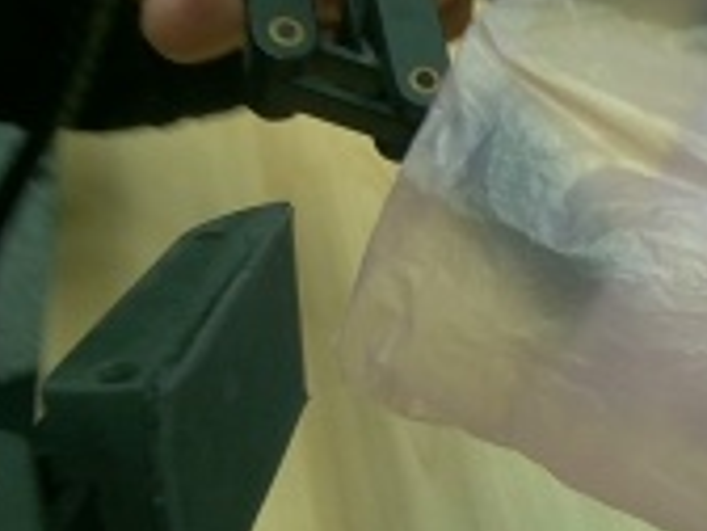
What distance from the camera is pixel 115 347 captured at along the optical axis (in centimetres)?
7.6

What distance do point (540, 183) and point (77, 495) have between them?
80 millimetres

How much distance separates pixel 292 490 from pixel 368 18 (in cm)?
20.6

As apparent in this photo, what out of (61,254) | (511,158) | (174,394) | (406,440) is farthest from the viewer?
(61,254)

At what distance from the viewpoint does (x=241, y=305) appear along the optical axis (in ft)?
0.28

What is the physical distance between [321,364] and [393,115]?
8.51 inches

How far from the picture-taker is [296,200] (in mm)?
415

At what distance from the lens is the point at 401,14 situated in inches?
5.83

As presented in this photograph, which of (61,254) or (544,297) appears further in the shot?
(61,254)

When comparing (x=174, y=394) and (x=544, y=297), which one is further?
(x=544, y=297)

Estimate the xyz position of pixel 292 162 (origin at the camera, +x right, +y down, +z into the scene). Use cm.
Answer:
(-2.6, -4.8, 43.1)

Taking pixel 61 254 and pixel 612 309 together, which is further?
pixel 61 254

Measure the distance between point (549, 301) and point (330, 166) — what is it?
0.31 meters

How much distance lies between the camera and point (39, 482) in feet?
0.22

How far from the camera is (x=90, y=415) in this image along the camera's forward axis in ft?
0.23

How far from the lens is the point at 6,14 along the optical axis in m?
0.32

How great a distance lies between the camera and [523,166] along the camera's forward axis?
0.13m

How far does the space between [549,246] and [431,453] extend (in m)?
0.22

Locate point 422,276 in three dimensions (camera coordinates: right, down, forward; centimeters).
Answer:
(1.1, 0.1, 13.6)

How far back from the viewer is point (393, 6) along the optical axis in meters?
0.15

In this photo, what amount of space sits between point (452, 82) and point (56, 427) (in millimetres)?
80

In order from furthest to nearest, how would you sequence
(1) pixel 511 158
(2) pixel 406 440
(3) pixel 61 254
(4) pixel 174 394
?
(3) pixel 61 254 > (2) pixel 406 440 > (1) pixel 511 158 > (4) pixel 174 394

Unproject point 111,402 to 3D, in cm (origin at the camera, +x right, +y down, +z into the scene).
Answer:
(-1.7, 1.0, 7.1)
